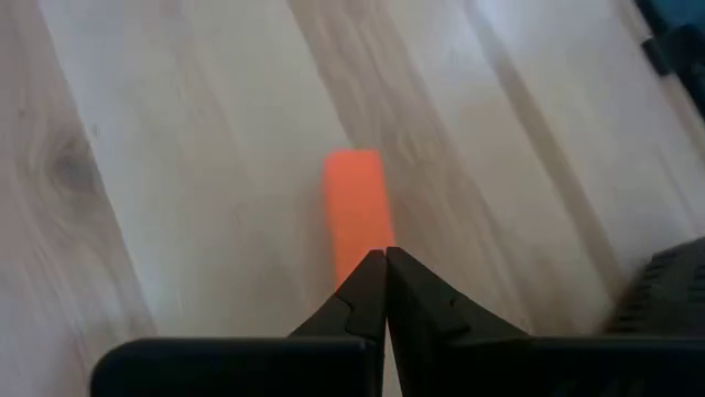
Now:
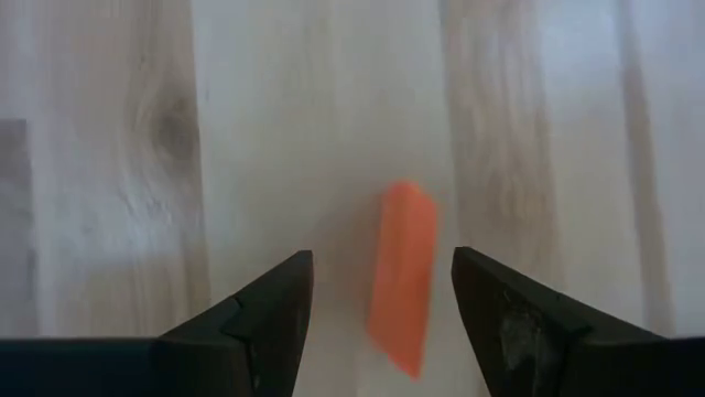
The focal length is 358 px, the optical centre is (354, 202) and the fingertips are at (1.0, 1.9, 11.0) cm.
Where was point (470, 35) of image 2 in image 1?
[326, 24]
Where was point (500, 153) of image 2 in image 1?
[384, 109]
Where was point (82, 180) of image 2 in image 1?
out of view
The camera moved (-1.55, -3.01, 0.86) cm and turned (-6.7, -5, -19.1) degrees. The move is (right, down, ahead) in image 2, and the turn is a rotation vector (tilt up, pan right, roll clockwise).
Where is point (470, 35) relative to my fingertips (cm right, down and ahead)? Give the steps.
Same point in image 1: (326, 24)
Lens distortion: small
Without the rotation = (326, 24) rotated by (6.7, 5, 19.1) degrees = (427, -26)
Disparity in y = -26 − 35 = -61 px
Pixels from centre = -26 − 202 = -228 px
Depth = (focal length × move down − pixels from centre × move ahead) ÷ disparity = (358 × (-3.01) − (-228) × 0.86) ÷ (-61) = (-1077.58 − (-196.08)) ÷ (-61) = -881.5 ÷ (-61) = 14.5 cm
Right of the camera = (x − centre x) × depth ÷ focal length = (470 − 354) × 14.5 ÷ 358 = 4.7 cm
Down from the camera = (y − centre y) × depth ÷ focal length = (35 − 202) × 14.5 ÷ 358 = -6.8 cm
From the fingertips = (right, down, depth) − fingertips = (4.7, -6.8, 14.5) − (1.0, 1.9, 11.0) = (3.7, -8.7, 3.5) cm
Between the fingers? no
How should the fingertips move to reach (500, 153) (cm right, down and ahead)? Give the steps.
Same point in image 1: (384, 109)
Lens distortion: small
Without the rotation = (384, 109) rotated by (6.7, 5, 19.1) degrees = (455, 83)
Disparity in y = 83 − 153 = -70 px
Pixels from centre = 83 − 202 = -119 px
Depth = (focal length × move down − pixels from centre × move ahead) ÷ disparity = (358 × (-3.01) − (-119) × 0.86) ÷ (-70) = (-1077.58 − (-102.34)) ÷ (-70) = -975.24 ÷ (-70) = 13.9 cm
Right of the camera = (x − centre x) × depth ÷ focal length = (500 − 354) × 13.9 ÷ 358 = 5.7 cm
Down from the camera = (y − centre y) × depth ÷ focal length = (153 − 202) × 13.9 ÷ 358 = -1.9 cm
From the fingertips = (right, down, depth) − fingertips = (5.7, -1.9, 13.9) − (1.0, 1.9, 11.0) = (4.7, -3.8, 2.9) cm
Between the fingers? no
